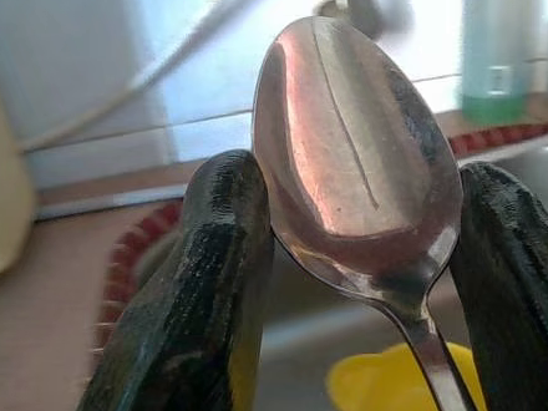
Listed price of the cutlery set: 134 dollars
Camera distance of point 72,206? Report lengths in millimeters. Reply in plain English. Seen from the camera, point 72,206 lies at a depth of 398 mm.
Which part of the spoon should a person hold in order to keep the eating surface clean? The handle
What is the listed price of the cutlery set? 134 dollars
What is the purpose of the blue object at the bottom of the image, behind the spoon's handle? The object behind the spoon's handle is yellow, not blue.
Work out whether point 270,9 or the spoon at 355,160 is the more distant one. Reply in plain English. Of point 270,9 and the spoon at 355,160, the one farther from the camera is point 270,9.
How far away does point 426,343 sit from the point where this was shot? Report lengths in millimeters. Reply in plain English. The camera is separated from point 426,343 by 94 mm.
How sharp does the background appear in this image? Blurred and out of focus
